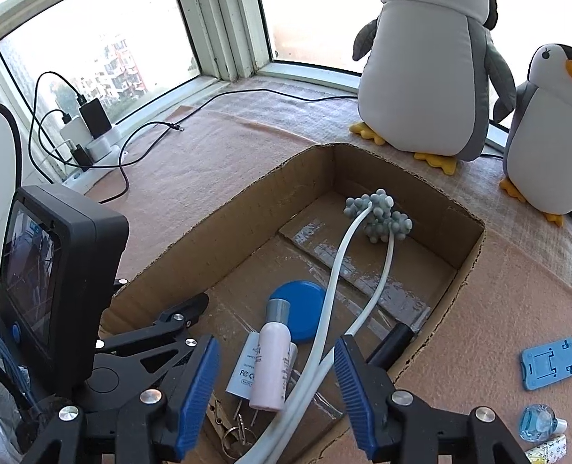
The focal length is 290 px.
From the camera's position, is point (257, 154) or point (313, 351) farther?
point (257, 154)

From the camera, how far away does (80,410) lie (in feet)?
0.18

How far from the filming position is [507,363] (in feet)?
0.56

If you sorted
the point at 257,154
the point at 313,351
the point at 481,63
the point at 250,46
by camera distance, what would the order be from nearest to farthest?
the point at 313,351 → the point at 481,63 → the point at 257,154 → the point at 250,46

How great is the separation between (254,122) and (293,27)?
0.26m

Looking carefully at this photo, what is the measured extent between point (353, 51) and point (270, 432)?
0.44 m

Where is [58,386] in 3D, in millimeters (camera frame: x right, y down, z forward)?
(-95, 61, 79)

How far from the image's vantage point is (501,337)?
185mm

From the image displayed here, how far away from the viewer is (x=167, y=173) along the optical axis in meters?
0.38

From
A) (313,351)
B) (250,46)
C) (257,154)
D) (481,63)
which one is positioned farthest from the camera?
(250,46)

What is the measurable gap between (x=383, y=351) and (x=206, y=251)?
156mm

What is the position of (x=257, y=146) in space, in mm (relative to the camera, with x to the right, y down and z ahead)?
(-38, -118, 386)

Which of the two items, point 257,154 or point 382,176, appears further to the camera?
point 257,154

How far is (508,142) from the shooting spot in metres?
0.27

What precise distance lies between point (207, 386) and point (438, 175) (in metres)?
0.34

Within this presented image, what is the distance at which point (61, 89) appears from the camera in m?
0.34

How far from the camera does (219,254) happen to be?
0.792ft

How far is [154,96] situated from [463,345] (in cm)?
65.6

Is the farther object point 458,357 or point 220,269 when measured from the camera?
point 220,269

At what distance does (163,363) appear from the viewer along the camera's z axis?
0.14 m

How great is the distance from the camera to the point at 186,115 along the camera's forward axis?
0.50 m

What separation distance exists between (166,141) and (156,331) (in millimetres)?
380

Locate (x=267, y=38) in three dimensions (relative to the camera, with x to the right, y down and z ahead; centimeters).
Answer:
(-3.5, -42.4, 52.8)
